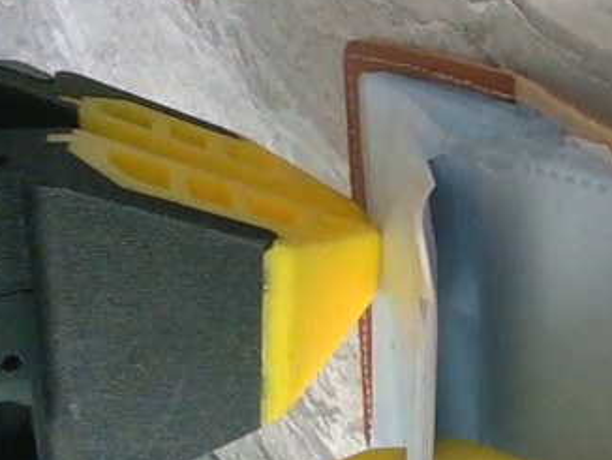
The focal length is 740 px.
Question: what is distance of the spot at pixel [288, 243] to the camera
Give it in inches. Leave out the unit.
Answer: 4.7

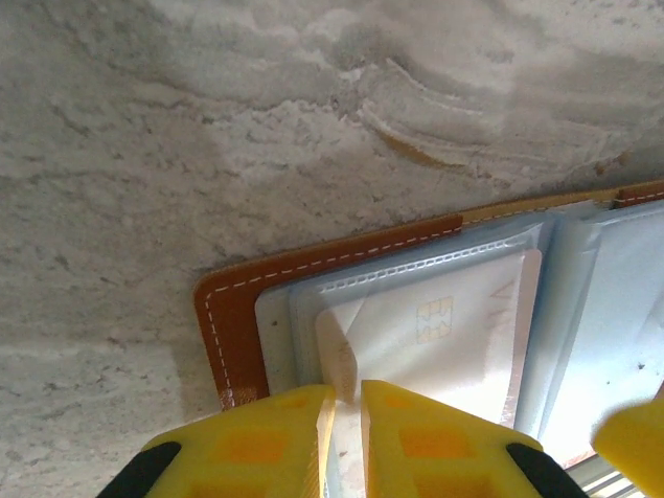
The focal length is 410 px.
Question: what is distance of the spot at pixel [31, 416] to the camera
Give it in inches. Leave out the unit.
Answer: 3.0

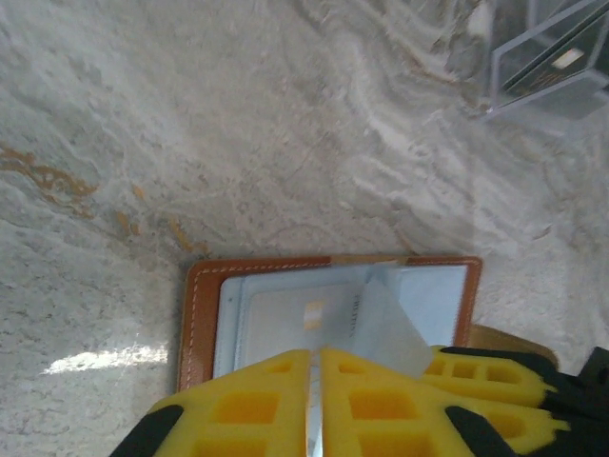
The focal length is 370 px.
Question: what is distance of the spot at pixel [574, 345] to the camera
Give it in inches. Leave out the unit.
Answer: 13.0

